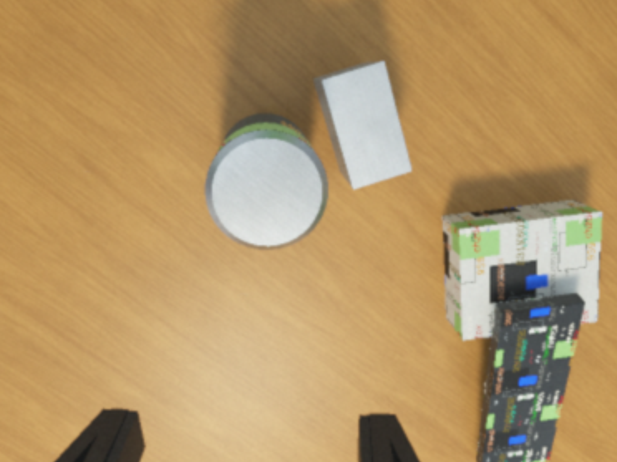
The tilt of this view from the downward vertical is 17°.
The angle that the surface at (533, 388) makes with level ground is 15°.
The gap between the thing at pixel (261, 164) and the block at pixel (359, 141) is 0.017 meters.
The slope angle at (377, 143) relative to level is 0°.
